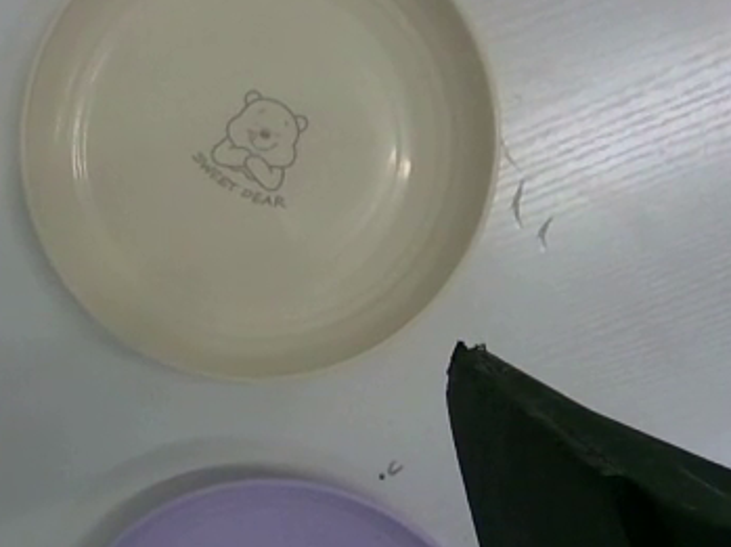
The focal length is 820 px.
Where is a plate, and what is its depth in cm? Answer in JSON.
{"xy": [262, 114], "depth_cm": 35.6}
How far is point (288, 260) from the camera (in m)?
0.36
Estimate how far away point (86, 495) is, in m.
0.38
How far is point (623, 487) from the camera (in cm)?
8.3
